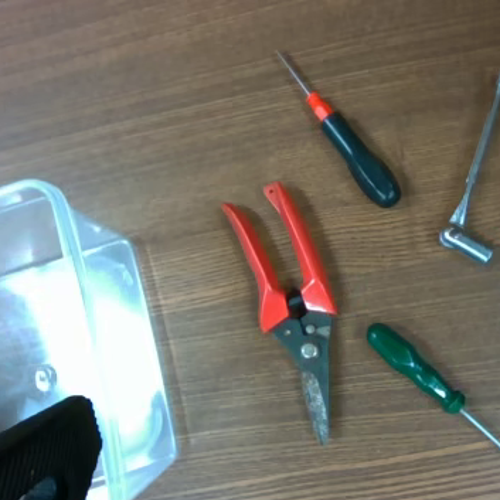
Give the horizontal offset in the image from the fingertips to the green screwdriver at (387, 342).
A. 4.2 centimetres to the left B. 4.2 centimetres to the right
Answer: B
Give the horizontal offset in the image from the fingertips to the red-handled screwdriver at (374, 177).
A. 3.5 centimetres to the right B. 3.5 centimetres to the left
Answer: A
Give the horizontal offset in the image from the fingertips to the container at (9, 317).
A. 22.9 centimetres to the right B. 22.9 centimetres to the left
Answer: B
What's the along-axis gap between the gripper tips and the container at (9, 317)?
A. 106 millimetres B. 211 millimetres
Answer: B
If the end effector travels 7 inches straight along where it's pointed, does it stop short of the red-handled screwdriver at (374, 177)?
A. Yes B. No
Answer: A
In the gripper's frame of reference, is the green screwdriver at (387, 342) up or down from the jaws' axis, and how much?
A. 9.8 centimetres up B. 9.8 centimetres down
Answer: B
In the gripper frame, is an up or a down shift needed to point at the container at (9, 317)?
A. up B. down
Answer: B
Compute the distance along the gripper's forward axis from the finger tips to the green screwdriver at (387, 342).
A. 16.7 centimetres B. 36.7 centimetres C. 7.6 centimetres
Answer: A
